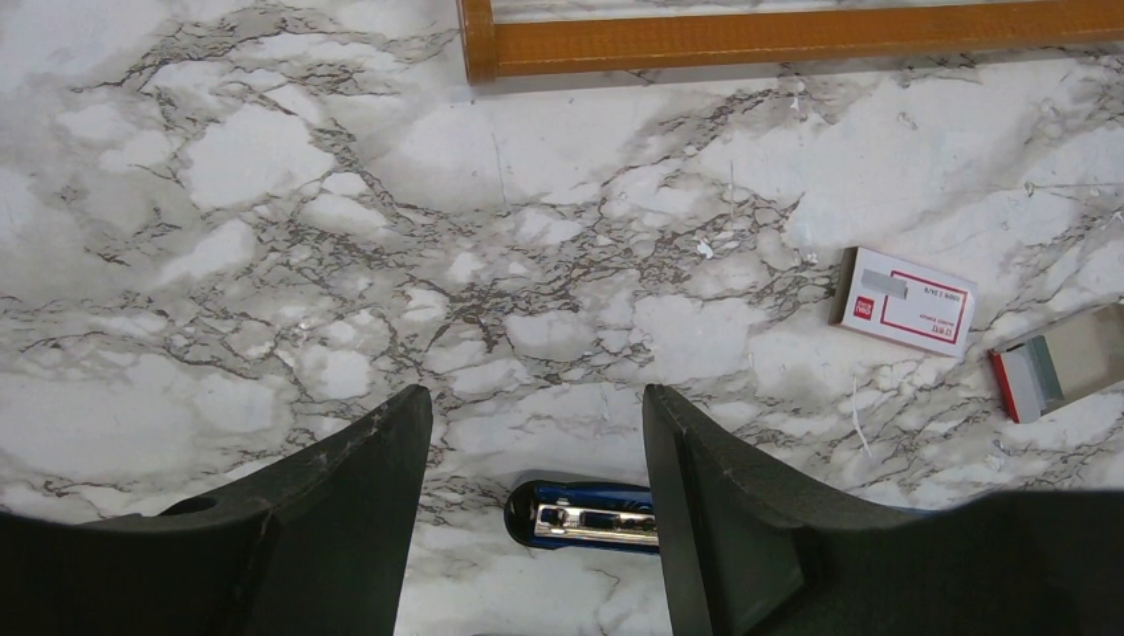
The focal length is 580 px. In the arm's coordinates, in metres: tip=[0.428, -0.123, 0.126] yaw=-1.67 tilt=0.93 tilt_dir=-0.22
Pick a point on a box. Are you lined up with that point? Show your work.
Box: pixel (903, 304)
Where the gripper would land, going straight down: (508, 379)
Error right in the image ≈ 0.189 m
Error up in the image ≈ 0.036 m
Image right, in the arm's axes = (cos(yaw), sin(yaw)) = (cos(-1.67), sin(-1.67)) = (-0.099, -0.995)
Image up, in the arm's axes = (-sin(yaw), cos(yaw)) = (0.995, -0.099)
Move = error right × image right + error up × image up = 0.189 × (-0.099, -0.995) + 0.036 × (0.995, -0.099) = (0.017, -0.192) m
Target = tip + move = (0.428, -0.123) + (0.017, -0.192) = (0.445, -0.315) m
Distance to move = √(0.017² + (-0.192)²) = 0.193 m
Lined up (within 0.02 m)? 0.193 ≥ 0.02, so no
